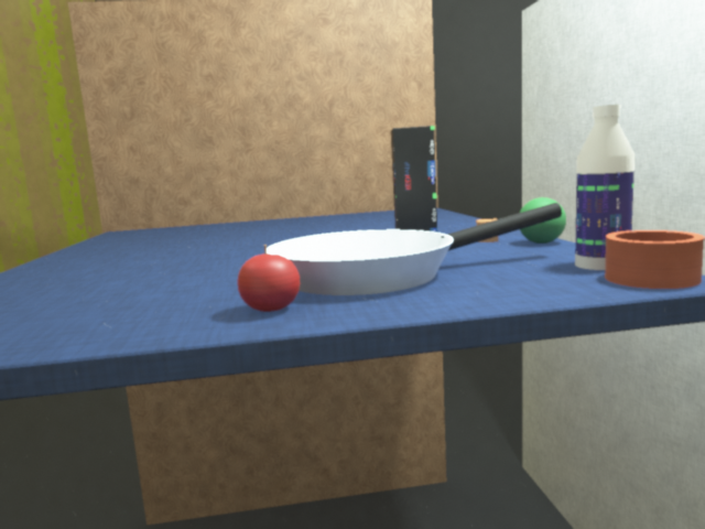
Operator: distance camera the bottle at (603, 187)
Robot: Along the camera's viewing axis, the bottle at (603, 187) is 63.2 cm out.
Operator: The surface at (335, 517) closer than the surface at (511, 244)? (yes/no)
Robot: No.
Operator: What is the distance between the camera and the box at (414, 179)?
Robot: From the look of it, the box at (414, 179) is 88.6 cm from the camera.
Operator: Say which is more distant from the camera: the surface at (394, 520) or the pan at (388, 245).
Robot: Comparing the pan at (388, 245) and the surface at (394, 520), the more distant object is the surface at (394, 520).
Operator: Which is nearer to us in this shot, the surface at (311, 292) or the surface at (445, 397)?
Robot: Weighing the surface at (311, 292) against the surface at (445, 397) for camera distance, the nearer is the surface at (311, 292).
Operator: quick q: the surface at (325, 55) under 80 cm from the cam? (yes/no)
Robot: No.
